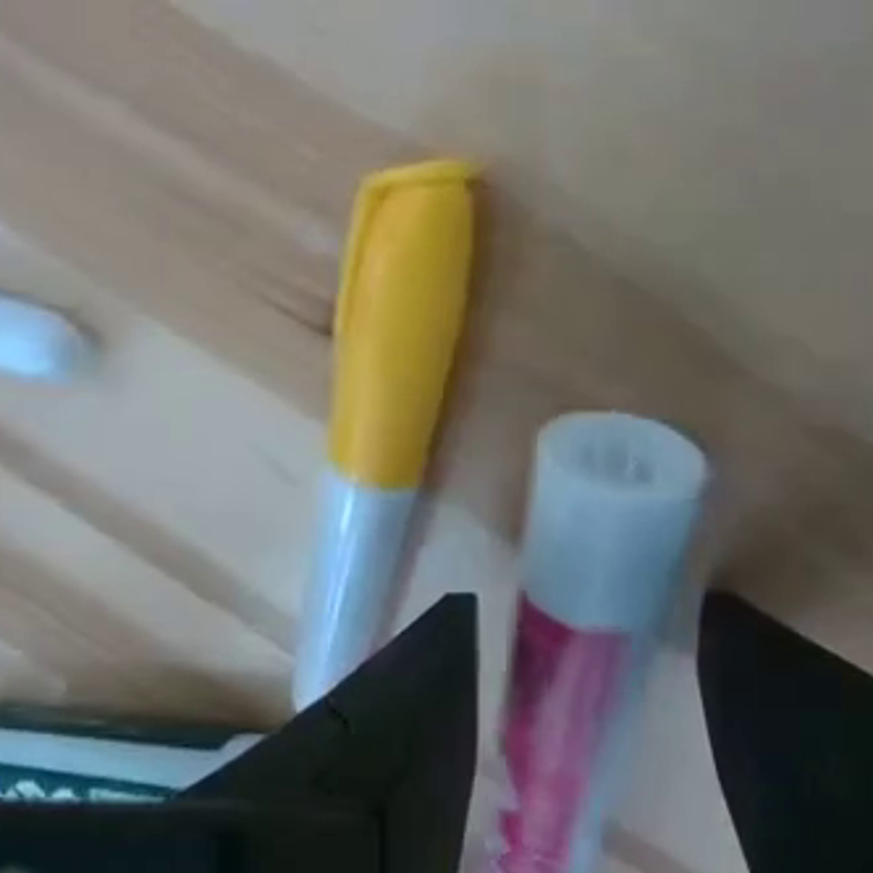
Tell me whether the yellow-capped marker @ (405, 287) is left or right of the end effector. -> Left
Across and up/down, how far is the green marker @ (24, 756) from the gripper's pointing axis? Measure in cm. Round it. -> 10 cm to the left; 4 cm down
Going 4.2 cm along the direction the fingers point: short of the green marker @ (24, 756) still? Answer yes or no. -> No
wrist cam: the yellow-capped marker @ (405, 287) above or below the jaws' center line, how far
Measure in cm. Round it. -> 4 cm up
